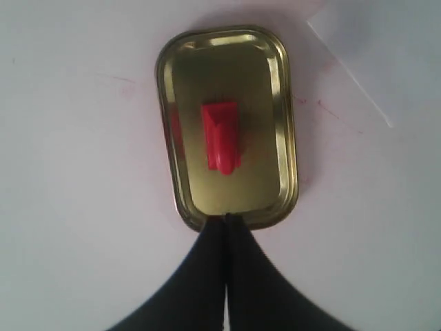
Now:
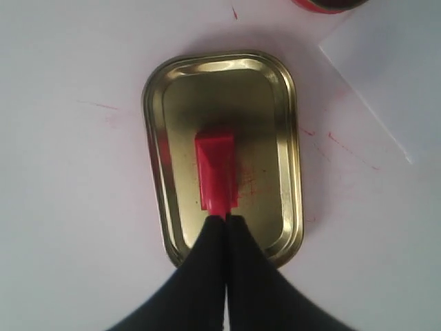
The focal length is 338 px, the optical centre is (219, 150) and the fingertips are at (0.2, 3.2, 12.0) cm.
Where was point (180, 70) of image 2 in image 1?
[188, 45]
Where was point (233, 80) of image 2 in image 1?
[235, 54]
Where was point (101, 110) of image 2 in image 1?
[117, 83]
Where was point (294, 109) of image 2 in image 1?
[288, 79]
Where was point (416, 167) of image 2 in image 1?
[396, 131]
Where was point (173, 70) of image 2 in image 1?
[183, 45]
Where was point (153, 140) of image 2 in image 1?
[165, 108]
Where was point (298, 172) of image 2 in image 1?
[292, 137]
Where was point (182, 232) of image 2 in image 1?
[191, 194]
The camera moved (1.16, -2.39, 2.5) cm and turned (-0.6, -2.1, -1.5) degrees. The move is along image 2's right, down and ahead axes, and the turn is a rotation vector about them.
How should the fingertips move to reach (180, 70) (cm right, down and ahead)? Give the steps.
Match in image 1: (188, 45)
Lens distortion: small
Without the rotation = (188, 45) rotated by (0.6, 2.1, 1.5) degrees = (203, 41)
Shift in y = 41 - 70 = -29 px
Pixels from centre = 41 - 150 = -109 px
Depth = (focal length × move down - pixels from centre × move ahead) / shift = (338 × (-2.39) - (-109) × 2.5) / (-29) = (-807.82 - (-272.5)) / (-29) = -535.32 / (-29) = 18.5 cm
Right of the camera = (x - centre x) × depth / focal length = (180 - 219) × 18.5 / 338 = -2.1 cm
Down from the camera = (y - centre y) × depth / focal length = (70 - 150) × 18.5 / 338 = -4.4 cm
From the fingertips = (right, down, depth) - fingertips = (-2.1, -4.4, 18.5) - (0.2, 3.2, 12.0) = (-2.3, -7.6, 6.5) cm
Would the fingertips close on that exact spot? no
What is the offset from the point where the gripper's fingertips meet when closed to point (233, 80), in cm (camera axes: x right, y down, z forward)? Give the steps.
Match in image 1: (235, 54)
Lens distortion: small
Without the rotation = (235, 54) rotated by (0.6, 2.1, 1.5) degrees = (250, 51)
Shift in y = 51 - 80 = -29 px
Pixels from centre = 51 - 150 = -99 px
Depth = (focal length × move down - pixels from centre × move ahead) / shift = (338 × (-2.39) - (-99) × 2.5) / (-29) = (-807.82 - (-247.5)) / (-29) = -560.32 / (-29) = 19.3 cm
Right of the camera = (x - centre x) × depth / focal length = (233 - 219) × 19.3 / 338 = 0.8 cm
Down from the camera = (y - centre y) × depth / focal length = (80 - 150) × 19.3 / 338 = -4.0 cm
From the fingertips = (right, down, depth) - fingertips = (0.8, -4.0, 19.3) - (0.2, 3.2, 12.0) = (0.6, -7.2, 7.3) cm
Would the fingertips close on that exact spot? no
